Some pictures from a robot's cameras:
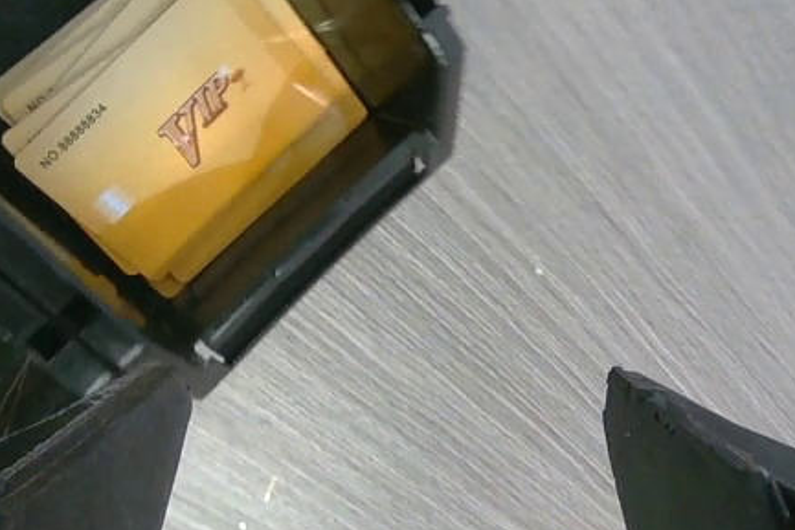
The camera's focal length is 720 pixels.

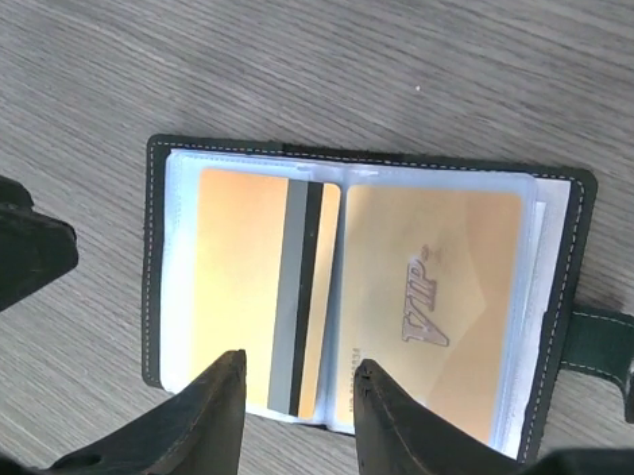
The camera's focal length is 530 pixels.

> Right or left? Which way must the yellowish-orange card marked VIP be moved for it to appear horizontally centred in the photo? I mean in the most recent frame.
Left
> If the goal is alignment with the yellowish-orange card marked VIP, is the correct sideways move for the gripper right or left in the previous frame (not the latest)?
Left
